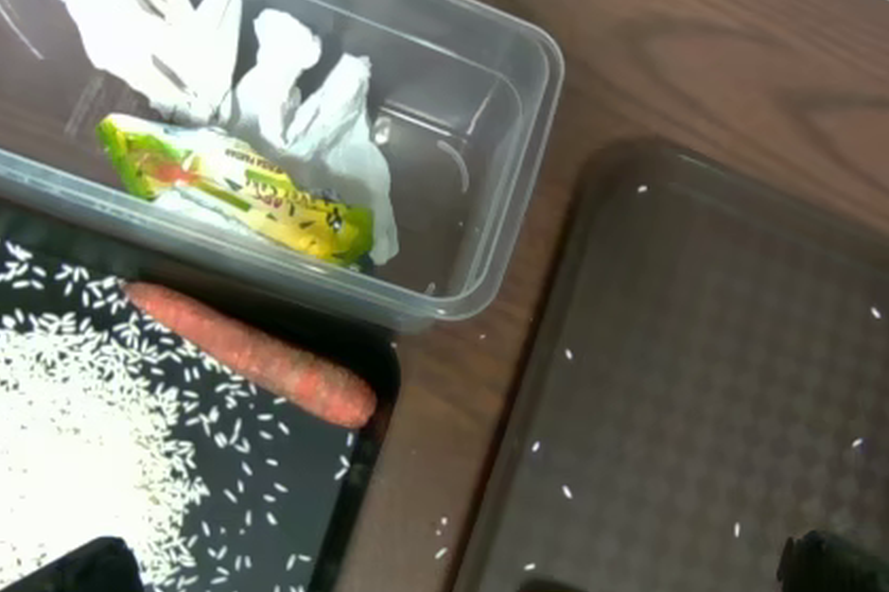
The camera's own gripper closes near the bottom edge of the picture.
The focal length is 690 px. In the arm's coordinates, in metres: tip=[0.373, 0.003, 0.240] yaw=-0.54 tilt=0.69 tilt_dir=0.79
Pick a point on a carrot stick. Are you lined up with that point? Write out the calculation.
Carrot stick: at (266, 359)
Spot straight below the gripper: (357, 504)
Gap right in the image ≈ -0.044 m
Gap up in the image ≈ 0.064 m
Image right, in the arm's axes = (cos(yaw), sin(yaw)) = (cos(-0.54), sin(-0.54)) = (0.858, -0.514)
Image up, in the arm's axes = (-sin(yaw), cos(yaw)) = (0.514, 0.858)
Move = gap right * image right + gap up * image up = -0.044 * (0.858, -0.514) + 0.064 * (0.514, 0.858) = (-0.005, 0.078) m
New position = tip + move = (0.373, 0.003) + (-0.005, 0.078) = (0.368, 0.081) m
Length of the move = sqrt((-0.005)^2 + 0.078^2) = 0.078 m
Lined up (within 0.02 m)? 0.078 >= 0.02, so no
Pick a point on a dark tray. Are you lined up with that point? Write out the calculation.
Dark tray: at (783, 382)
Spot straight below the gripper: (357, 504)
Gap right in the image ≈ 0.232 m
Gap up in the image ≈ 0.064 m
Image right, in the arm's axes = (cos(yaw), sin(yaw)) = (cos(-0.54), sin(-0.54)) = (0.858, -0.514)
Image up, in the arm's axes = (-sin(yaw), cos(yaw)) = (0.514, 0.858)
Move = gap right * image right + gap up * image up = 0.232 * (0.858, -0.514) + 0.064 * (0.514, 0.858) = (0.232, -0.064) m
New position = tip + move = (0.373, 0.003) + (0.232, -0.064) = (0.605, -0.061) m
Length of the move = sqrt(0.232^2 + (-0.064)^2) = 0.241 m
Lined up (within 0.02 m)? 0.241 >= 0.02, so no
